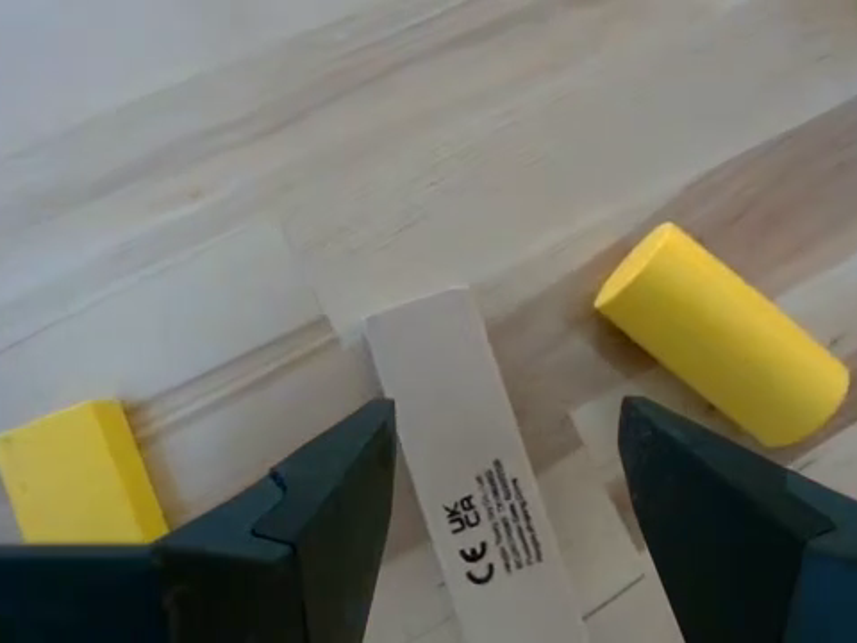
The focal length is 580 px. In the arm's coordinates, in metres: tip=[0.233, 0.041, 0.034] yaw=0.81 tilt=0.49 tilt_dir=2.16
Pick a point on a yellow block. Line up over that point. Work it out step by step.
Yellow block: at (66, 474)
Where the gripper would land: (480, 420)
Error right in the image ≈ -0.099 m
Error up in the image ≈ -0.012 m
Image right, in the arm's axes = (cos(yaw), sin(yaw)) = (cos(0.81), sin(0.81)) = (0.689, 0.724)
Image up, in the arm's axes = (-sin(yaw), cos(yaw)) = (-0.724, 0.689)
Move = error right · image right + error up · image up = -0.099 · (0.689, 0.724) + (-0.012) · (-0.724, 0.689) = (-0.060, -0.080) m
Goal = tip + move = (0.233, 0.041) + (-0.060, -0.080) = (0.173, -0.039) m
Distance to move = √((-0.060)² + (-0.080)²) = 0.100 m
Lined up already (within 0.02 m)? 0.100 ≥ 0.02, so no
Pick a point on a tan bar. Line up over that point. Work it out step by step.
Tan bar: at (463, 468)
Where the gripper would land: (480, 420)
Error right in the image ≈ -0.005 m
Error up in the image ≈ -0.013 m
Image right, in the arm's axes = (cos(yaw), sin(yaw)) = (cos(0.81), sin(0.81)) = (0.689, 0.724)
Image up, in the arm's axes = (-sin(yaw), cos(yaw)) = (-0.724, 0.689)
Move = error right · image right + error up · image up = -0.005 · (0.689, 0.724) + (-0.013) · (-0.724, 0.689) = (0.006, -0.013) m
Goal = tip + move = (0.233, 0.041) + (0.006, -0.013) = (0.239, 0.028) m
Distance to move = √(0.006² + (-0.013)²) = 0.014 m
Lined up already (within 0.02 m)? 0.014 < 0.02, so yes
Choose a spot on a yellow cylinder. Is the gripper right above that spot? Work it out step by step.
Yellow cylinder: at (723, 336)
Where the gripper would land: (480, 420)
Error right in the image ≈ 0.056 m
Error up in the image ≈ 0.021 m
Image right, in the arm's axes = (cos(yaw), sin(yaw)) = (cos(0.81), sin(0.81)) = (0.689, 0.724)
Image up, in the arm's axes = (-sin(yaw), cos(yaw)) = (-0.724, 0.689)
Move = error right · image right + error up · image up = 0.056 · (0.689, 0.724) + 0.021 · (-0.724, 0.689) = (0.023, 0.055) m
Goal = tip + move = (0.233, 0.041) + (0.023, 0.055) = (0.256, 0.096) m
Distance to move = √(0.023² + 0.055²) = 0.060 m
Lined up (within 0.02 m)? 0.060 ≥ 0.02, so no
